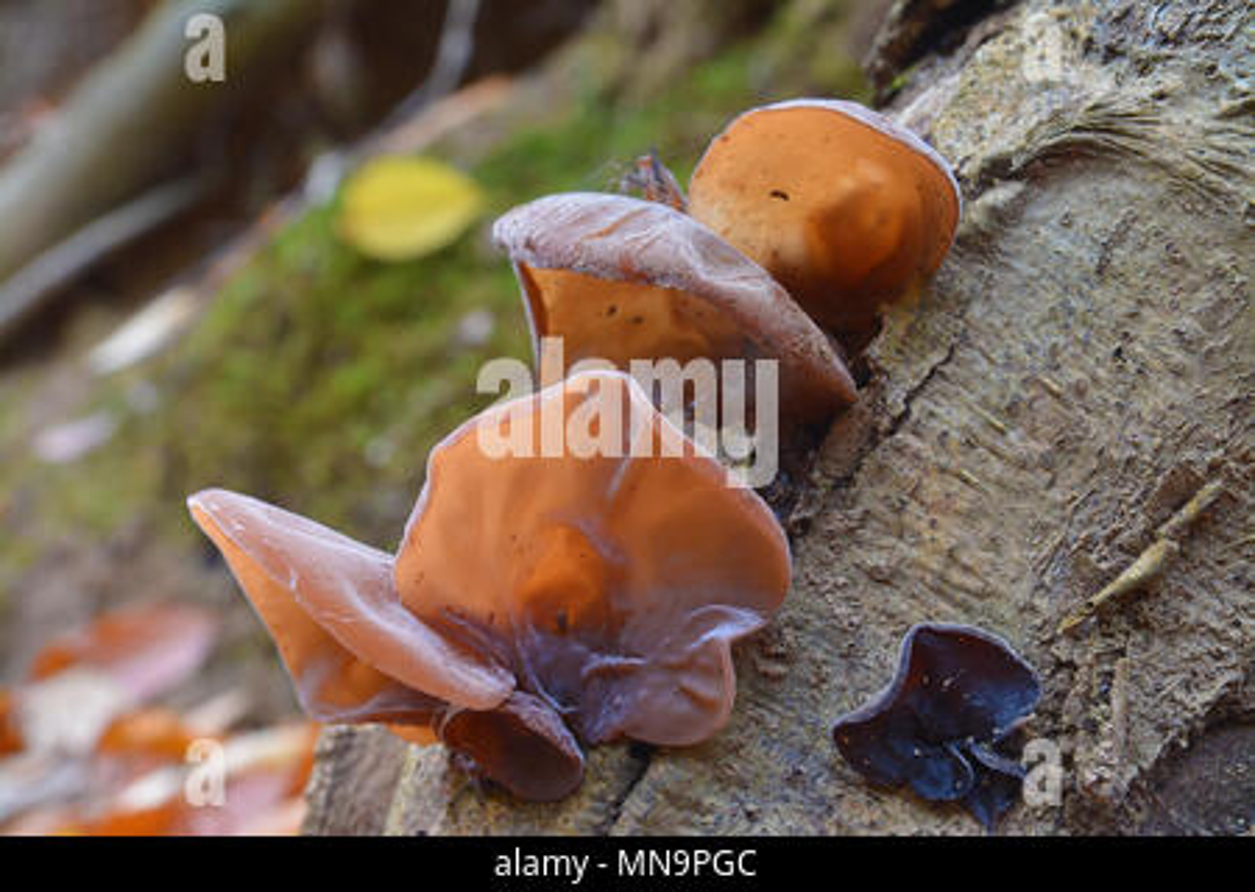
- For the gelatinous mushroom cap at [595, 558] and the yellow leaf, which is farther from the camera?
- That would be the yellow leaf.
- What's the length of the vector from the yellow leaf at [405, 207] to the small black fungus at [946, 720]? Answer in cm.
- Just about 28.5 cm.
- How far does the small black fungus lie from the point of view of this shot? Answer in cm.
- Somewhere near 19.3 cm.
- Less than 56 cm between the lens and the spot at pixel [812, 59]?
- Yes
